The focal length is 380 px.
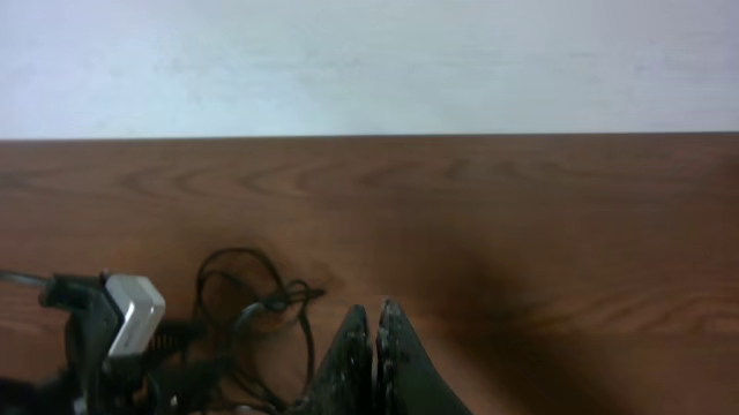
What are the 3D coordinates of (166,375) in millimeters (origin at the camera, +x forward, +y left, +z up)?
(275, 147, -125)

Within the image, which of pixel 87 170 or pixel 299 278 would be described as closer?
pixel 299 278

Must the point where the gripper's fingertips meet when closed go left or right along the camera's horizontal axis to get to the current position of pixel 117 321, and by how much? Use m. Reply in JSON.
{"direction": "left", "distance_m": 0.156}

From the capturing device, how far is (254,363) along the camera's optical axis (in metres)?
0.448

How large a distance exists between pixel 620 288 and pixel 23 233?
0.879 meters

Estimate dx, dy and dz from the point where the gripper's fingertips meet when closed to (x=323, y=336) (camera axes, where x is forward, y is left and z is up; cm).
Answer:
(37.2, 5.2, -12.8)

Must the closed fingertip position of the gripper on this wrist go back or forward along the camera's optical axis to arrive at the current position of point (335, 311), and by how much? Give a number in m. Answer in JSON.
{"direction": "forward", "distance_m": 0.391}

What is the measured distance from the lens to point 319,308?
489 mm

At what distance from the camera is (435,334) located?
463mm

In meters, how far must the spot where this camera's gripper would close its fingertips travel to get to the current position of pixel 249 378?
0.406

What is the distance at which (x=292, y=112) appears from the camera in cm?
62.0

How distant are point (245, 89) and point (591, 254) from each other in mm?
570

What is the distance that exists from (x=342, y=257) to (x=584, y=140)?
48.6cm

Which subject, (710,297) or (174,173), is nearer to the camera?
(710,297)

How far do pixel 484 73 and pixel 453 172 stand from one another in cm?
16.2

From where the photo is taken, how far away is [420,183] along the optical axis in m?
0.615

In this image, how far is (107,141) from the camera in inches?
27.69

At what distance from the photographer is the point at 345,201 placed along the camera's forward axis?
598mm

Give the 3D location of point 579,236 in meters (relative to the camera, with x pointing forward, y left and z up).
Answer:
(0.544, -0.311, -0.045)

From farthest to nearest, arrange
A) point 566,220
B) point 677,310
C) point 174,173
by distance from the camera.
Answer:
point 174,173
point 566,220
point 677,310

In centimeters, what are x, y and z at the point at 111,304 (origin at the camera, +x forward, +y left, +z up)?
(23.9, 16.4, -6.4)

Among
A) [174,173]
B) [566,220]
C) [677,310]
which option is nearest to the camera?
[677,310]

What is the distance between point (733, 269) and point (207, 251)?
73.4 cm

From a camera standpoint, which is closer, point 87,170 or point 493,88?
point 493,88

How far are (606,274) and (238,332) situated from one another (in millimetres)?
495

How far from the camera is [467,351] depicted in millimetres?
451

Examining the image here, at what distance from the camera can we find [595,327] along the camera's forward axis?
46.3cm
